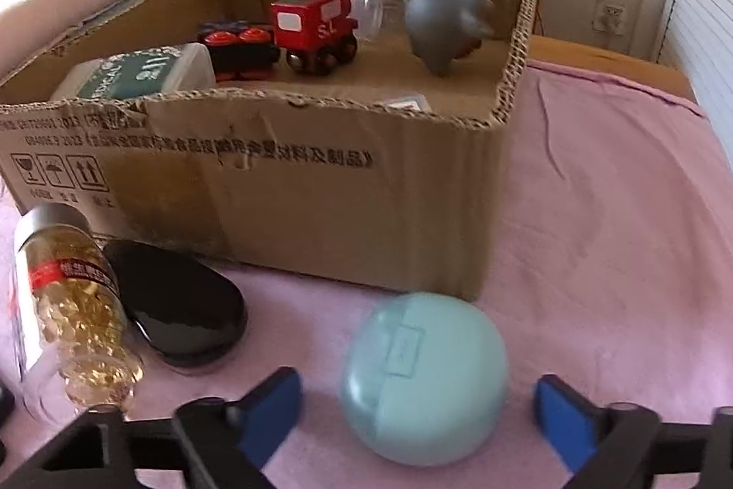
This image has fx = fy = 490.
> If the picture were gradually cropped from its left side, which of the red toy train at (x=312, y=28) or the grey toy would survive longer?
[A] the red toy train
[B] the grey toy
B
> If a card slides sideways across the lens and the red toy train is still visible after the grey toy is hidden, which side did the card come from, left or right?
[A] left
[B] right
B
